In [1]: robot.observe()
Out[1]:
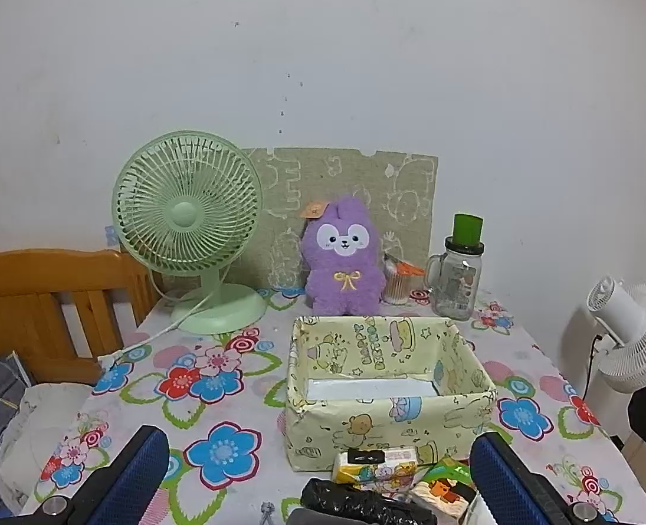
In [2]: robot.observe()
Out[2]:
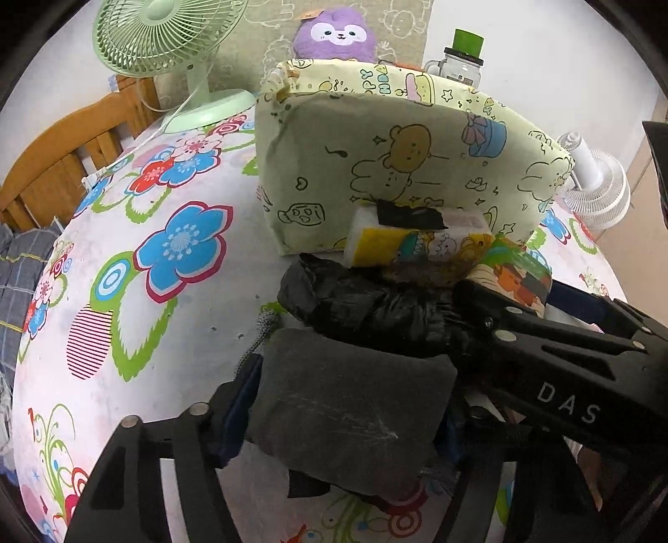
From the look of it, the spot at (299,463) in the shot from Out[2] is 7 centimetres from the camera.
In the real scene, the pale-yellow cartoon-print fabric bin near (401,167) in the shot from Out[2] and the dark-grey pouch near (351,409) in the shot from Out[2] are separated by 10 centimetres, point to point.
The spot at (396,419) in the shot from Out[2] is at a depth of 7 centimetres.
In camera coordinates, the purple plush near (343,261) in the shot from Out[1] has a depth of 61 centimetres.
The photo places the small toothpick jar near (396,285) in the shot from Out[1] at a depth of 67 centimetres.
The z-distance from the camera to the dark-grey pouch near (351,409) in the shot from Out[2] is 7 centimetres.
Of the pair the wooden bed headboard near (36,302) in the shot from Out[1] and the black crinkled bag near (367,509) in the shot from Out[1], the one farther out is the wooden bed headboard.
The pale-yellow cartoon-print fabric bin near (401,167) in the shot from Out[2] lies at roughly 10 centimetres from the camera.
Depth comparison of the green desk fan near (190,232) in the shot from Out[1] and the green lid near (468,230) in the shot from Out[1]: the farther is the green lid.
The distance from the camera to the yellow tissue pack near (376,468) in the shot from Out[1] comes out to 28 centimetres.
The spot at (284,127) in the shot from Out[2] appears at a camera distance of 8 centimetres.
